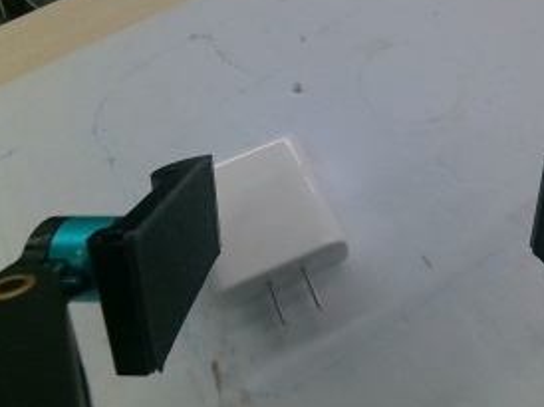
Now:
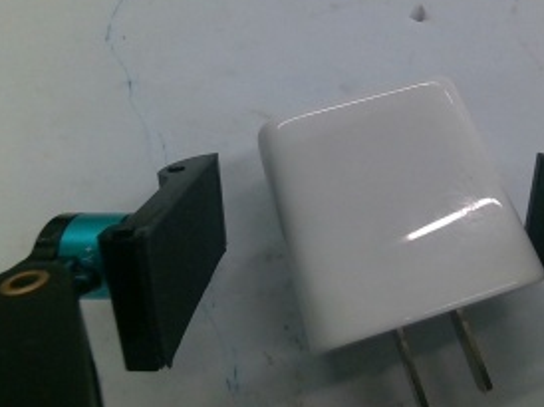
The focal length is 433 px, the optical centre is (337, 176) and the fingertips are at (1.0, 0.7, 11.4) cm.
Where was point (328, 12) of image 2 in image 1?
[237, 95]
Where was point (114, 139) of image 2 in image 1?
[103, 198]
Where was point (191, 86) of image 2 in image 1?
[150, 156]
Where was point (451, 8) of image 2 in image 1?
[318, 82]
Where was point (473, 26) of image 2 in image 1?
[332, 92]
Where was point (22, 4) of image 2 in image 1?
[36, 116]
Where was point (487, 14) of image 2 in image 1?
[341, 82]
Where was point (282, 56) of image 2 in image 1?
[208, 129]
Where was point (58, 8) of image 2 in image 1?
[60, 116]
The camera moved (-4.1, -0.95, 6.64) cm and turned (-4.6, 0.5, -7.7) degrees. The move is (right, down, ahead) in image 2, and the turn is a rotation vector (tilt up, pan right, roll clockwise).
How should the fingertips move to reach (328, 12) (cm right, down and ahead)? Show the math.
Match in image 1: (237, 95)
Lens distortion: small
Corrected for the turn = (237, 95) rotated by (4.6, -0.5, 7.7) degrees = (245, 45)
Disparity in x = 245 - 328 = -83 px
Pixels from centre = 245 - 337 = -92 px
Depth = (focal length × move right - pixels from centre × move ahead) / disparity = (433 × (-4.1) - (-92) × 6.64) / (-83) = (-1775.3 - (-610.88)) / (-83) = -1164.42 / (-83) = 14.0 cm
Right of the camera = (x - centre x) × depth / focal length = (328 - 337) × 14.0 / 433 = -0.3 cm
Down from the camera = (y - centre y) × depth / focal length = (12 - 176) × 14.0 / 433 = -5.3 cm
Offset = (right, down, depth) - fingertips = (-0.3, -5.3, 14.0) - (1.0, 0.7, 11.4) = (-1.3, -6.0, 2.6) cm
Between the fingers? no
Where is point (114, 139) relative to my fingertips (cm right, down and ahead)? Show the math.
Match in image 1: (103, 198)
Lens distortion: small, but the shift is too small to rely on once the turn is undone
Depth by eye ≈ 12.3 cm
Right of the camera = (x - centre x) × depth / focal length = (114 - 337) × 12.3 / 433 = -6.3 cm
Down from the camera = (y - centre y) × depth / focal length = (139 - 176) × 12.3 / 433 = -1.1 cm
Offset = (right, down, depth) - fingertips = (-6.3, -1.1, 12.3) - (1.0, 0.7, 11.4) = (-7.3, -1.8, 0.9) cm
Between the fingers? no
